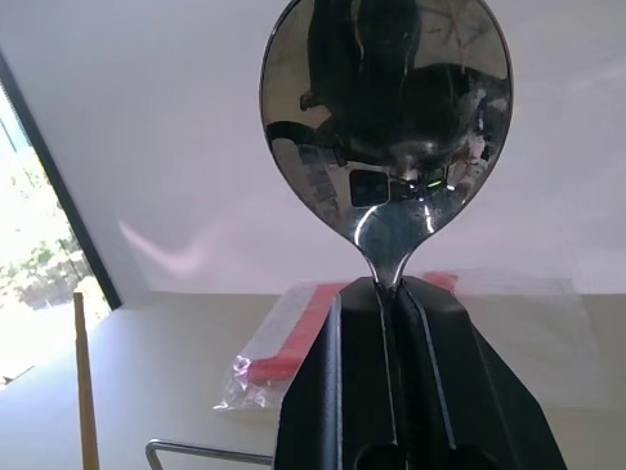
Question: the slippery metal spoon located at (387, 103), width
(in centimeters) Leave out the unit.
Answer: 5.0

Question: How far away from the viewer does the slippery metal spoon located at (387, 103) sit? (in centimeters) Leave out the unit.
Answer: 9.7

